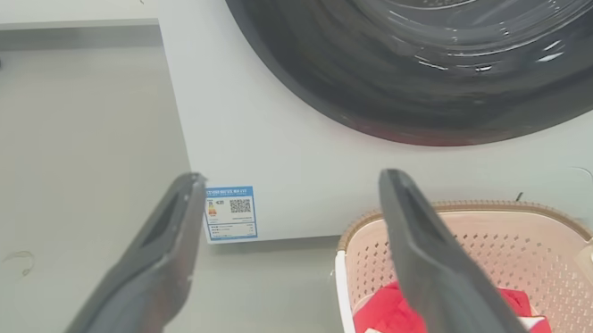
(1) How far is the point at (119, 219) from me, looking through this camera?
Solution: 0.697 m
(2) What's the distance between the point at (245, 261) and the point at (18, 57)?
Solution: 0.899 m
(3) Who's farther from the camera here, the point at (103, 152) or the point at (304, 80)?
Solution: The point at (103, 152)
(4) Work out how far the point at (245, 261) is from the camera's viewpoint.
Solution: 0.630 m
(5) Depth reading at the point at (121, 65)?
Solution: 1.068 m
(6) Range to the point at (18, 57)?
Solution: 1.110 m
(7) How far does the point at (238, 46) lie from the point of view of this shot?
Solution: 0.416 m
